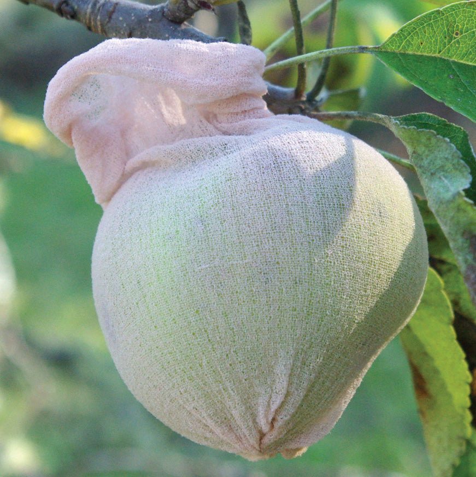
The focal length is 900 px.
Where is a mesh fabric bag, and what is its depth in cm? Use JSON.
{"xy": [235, 242], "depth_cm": 19.6}
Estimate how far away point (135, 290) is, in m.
0.202
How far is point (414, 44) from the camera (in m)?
0.222
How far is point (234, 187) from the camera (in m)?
0.200
